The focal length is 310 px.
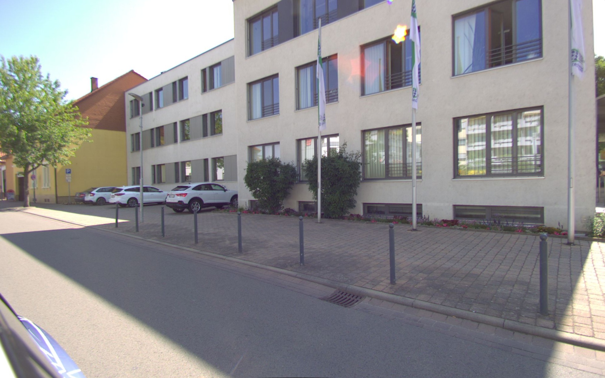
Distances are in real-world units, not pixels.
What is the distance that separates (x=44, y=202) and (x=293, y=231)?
1265 inches

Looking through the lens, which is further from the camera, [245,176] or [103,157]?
[103,157]

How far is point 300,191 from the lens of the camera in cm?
1434

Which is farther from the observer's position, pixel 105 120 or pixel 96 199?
pixel 105 120

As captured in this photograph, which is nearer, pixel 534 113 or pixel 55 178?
pixel 534 113

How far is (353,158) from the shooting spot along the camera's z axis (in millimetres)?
11904

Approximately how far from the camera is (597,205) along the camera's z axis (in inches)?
318

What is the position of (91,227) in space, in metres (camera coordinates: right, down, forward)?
(-8.09, 1.50, 12.31)

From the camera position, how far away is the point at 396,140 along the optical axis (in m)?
12.0

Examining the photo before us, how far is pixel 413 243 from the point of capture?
7.43m

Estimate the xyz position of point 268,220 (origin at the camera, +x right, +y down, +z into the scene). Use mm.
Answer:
(-1159, 1264, 12662)

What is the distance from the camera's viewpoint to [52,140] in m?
23.8

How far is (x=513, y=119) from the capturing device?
31.4ft

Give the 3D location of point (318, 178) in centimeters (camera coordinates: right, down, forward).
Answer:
(73, -32, 1095)

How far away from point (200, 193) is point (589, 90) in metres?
15.4

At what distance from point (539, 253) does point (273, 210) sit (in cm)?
980

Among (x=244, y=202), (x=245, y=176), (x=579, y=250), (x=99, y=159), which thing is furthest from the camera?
(x=99, y=159)

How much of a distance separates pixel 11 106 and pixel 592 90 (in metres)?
30.9

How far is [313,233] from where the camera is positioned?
9311mm

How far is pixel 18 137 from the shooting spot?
22601 mm

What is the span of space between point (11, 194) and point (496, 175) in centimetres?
5007

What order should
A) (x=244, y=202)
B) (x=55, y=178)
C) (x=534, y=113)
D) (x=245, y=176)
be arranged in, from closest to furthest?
(x=534, y=113)
(x=245, y=176)
(x=244, y=202)
(x=55, y=178)

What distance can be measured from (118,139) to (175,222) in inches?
932
